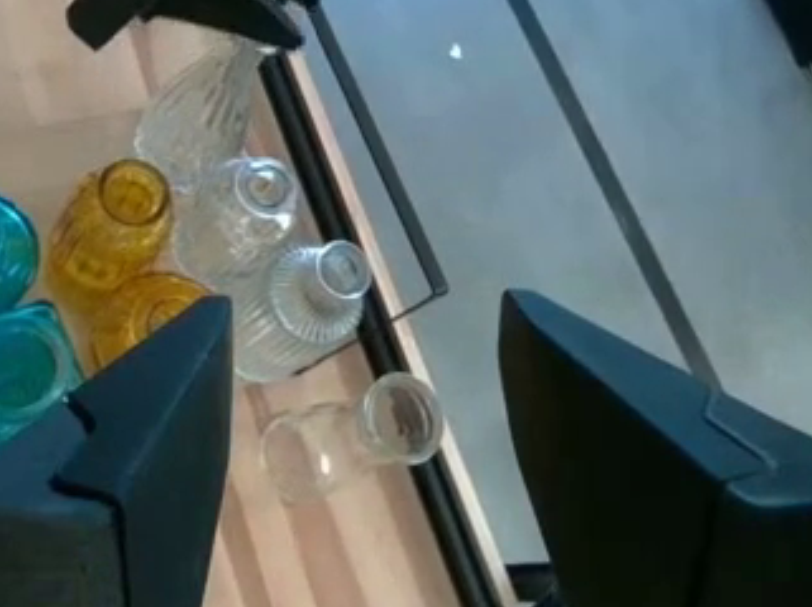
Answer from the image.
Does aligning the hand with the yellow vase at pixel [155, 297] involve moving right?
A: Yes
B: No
B
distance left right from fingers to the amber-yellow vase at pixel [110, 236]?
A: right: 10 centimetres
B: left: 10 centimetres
B
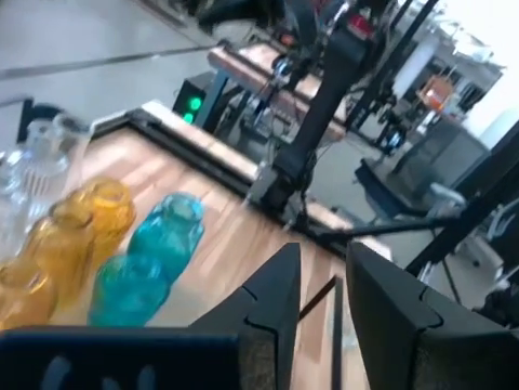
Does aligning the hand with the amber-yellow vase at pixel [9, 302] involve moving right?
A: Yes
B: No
B
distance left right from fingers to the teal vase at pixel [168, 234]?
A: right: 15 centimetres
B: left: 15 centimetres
B
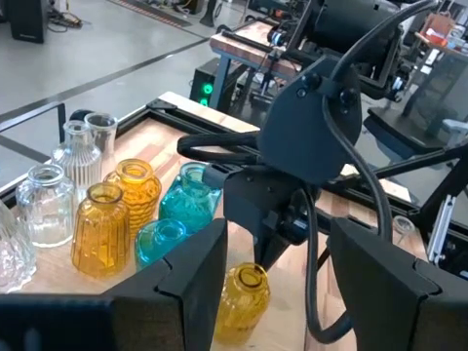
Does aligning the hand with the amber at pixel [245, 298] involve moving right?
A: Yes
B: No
B
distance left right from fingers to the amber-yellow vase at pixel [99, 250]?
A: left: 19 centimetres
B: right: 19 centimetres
A
